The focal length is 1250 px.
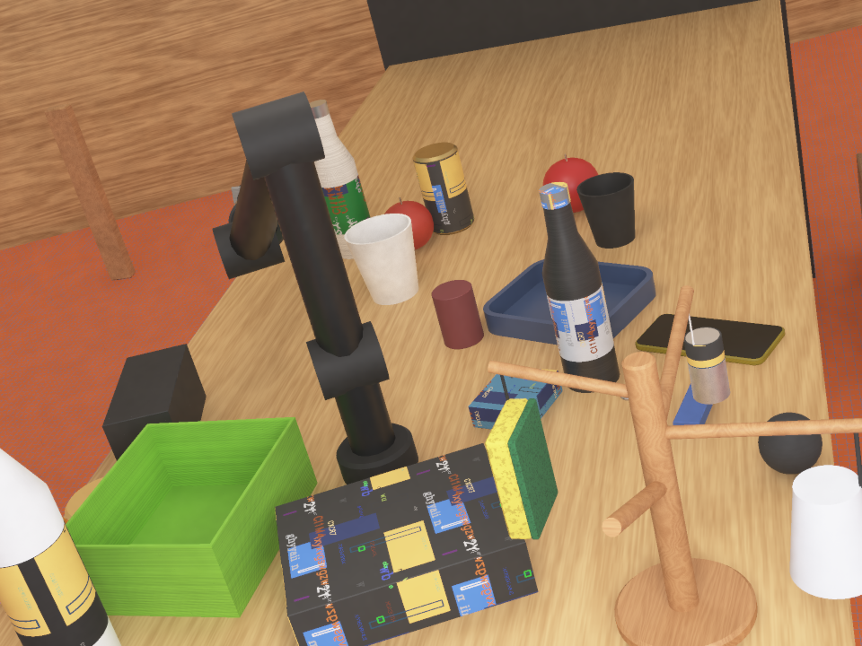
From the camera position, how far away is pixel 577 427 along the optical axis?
1307mm

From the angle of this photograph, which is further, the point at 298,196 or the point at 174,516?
the point at 174,516

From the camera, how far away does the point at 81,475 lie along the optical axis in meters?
2.77

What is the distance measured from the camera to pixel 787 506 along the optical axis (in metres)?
1.12

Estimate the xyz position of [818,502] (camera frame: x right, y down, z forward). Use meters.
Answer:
(0.279, 0.130, 0.901)

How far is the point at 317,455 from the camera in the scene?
4.530 ft

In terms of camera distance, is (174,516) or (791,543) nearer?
(791,543)

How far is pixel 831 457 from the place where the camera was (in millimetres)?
1163

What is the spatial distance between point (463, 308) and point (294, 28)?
2.73m

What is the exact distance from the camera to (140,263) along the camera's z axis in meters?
3.83

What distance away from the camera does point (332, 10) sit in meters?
4.00

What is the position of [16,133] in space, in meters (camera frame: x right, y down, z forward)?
(-1.350, -0.619, 4.081)

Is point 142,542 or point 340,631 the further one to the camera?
point 142,542

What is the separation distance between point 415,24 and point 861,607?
4.881 ft

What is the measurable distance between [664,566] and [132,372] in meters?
0.75

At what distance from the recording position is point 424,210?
1.79m

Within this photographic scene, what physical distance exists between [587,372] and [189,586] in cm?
47.5
